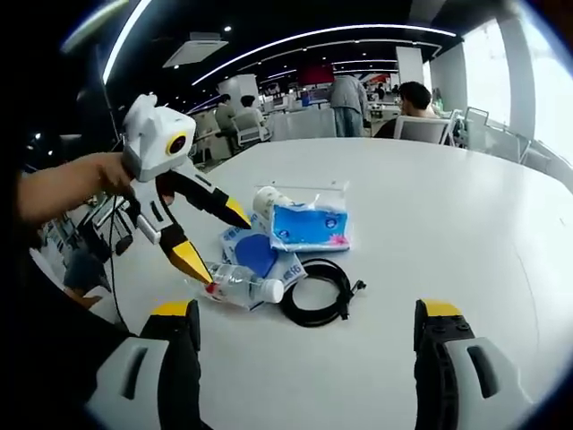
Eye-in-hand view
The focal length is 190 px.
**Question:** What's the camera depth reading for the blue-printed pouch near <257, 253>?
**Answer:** 0.353 m

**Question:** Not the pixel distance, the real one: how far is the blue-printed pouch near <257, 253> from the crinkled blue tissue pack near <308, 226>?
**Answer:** 0.112 m

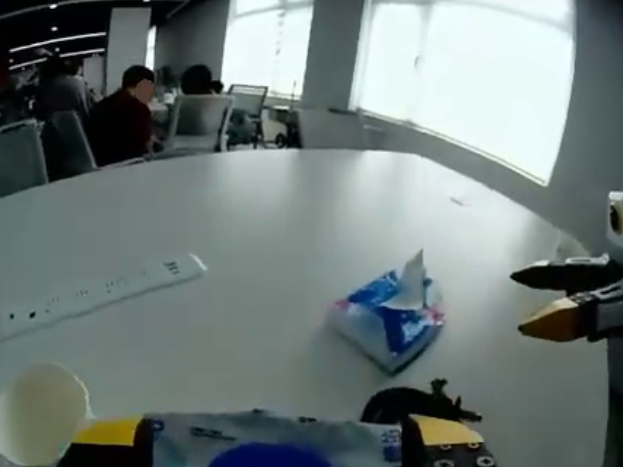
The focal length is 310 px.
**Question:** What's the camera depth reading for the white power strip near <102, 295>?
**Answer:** 0.320 m

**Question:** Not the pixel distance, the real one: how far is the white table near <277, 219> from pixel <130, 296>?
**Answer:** 0.287 m

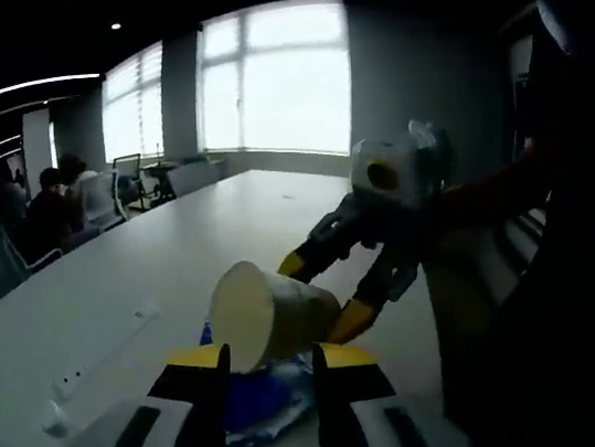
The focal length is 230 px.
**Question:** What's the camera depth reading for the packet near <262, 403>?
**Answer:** 0.261 m

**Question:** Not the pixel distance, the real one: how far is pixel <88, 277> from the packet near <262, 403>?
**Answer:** 0.681 m

